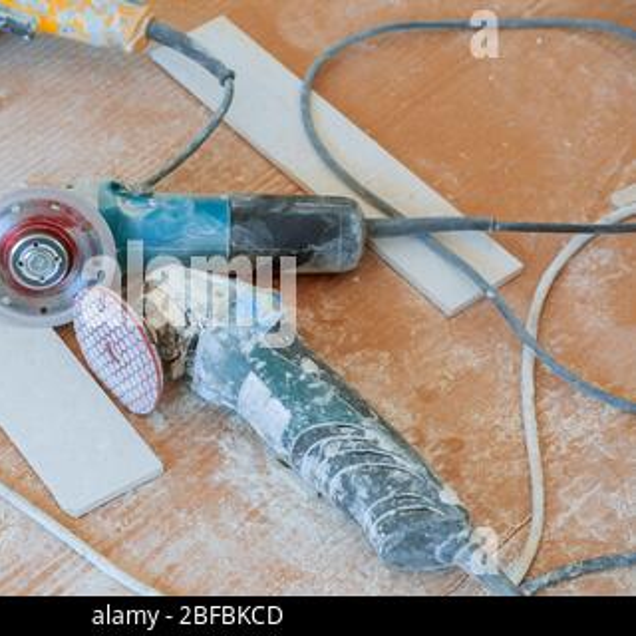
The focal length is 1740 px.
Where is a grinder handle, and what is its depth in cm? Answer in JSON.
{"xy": [299, 231], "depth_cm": 132.8}
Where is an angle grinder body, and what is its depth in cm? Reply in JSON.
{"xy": [144, 237], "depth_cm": 132.2}
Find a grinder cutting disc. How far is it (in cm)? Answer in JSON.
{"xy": [38, 255], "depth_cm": 129.3}
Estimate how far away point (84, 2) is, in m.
1.449
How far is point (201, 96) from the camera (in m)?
1.483
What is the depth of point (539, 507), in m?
1.259
